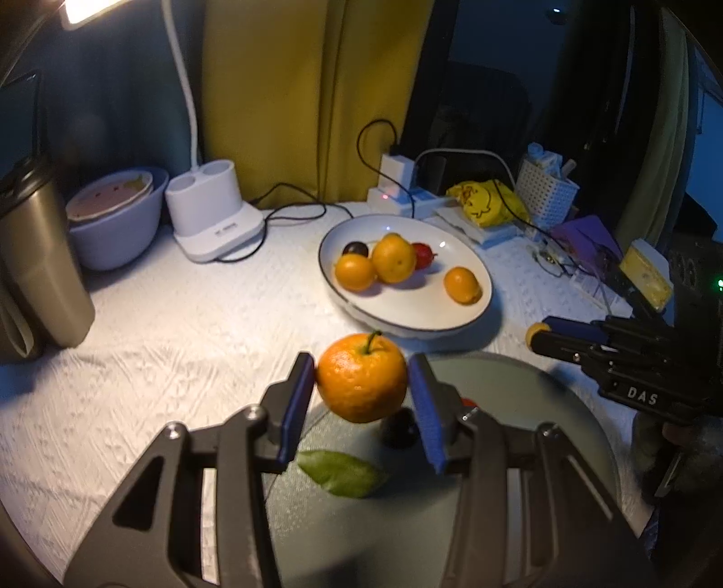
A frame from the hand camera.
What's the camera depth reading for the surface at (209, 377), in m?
0.177 meters
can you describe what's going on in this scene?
a gripper is holding a small orange citrus fruit with a stem over a grayish round surface on a table with a white textured cloth. behind it is a white dish with more fruit, and around that are a lamp, a metallic tumbler, some bowls, and cables. a yellow curtain hangs at the back.
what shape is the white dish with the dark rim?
it's round, with a raised edge.
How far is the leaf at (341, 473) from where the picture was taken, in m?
0.142 meters
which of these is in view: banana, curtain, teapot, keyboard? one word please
curtain
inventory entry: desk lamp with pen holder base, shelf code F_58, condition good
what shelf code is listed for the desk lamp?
the shelf code listed is F_58.
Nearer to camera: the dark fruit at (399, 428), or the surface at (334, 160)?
The dark fruit at (399, 428)
